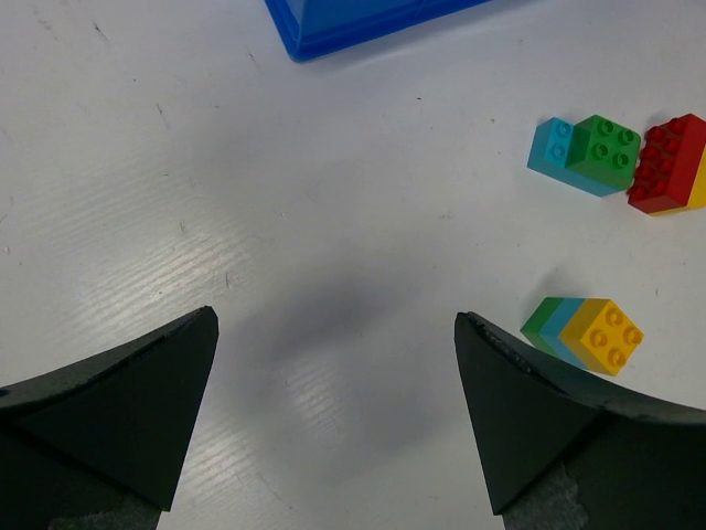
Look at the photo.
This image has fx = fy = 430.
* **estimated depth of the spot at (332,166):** 0.269 meters
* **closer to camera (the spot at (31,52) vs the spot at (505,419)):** the spot at (505,419)
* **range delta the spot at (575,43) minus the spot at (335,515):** 0.053 meters
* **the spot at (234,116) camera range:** 0.258 meters
